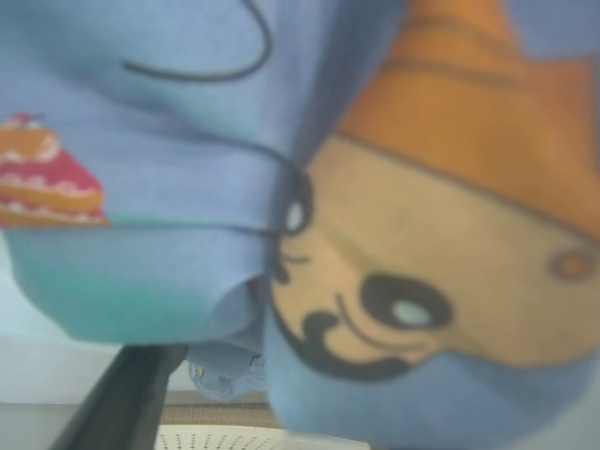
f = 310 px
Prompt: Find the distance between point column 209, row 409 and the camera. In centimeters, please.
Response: 22 cm

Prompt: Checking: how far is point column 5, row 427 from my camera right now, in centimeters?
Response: 26 cm

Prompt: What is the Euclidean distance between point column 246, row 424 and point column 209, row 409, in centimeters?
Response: 3 cm

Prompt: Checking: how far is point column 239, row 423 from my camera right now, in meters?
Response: 0.22 m

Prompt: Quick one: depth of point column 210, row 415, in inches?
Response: 9 in

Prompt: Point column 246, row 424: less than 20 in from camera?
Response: Yes

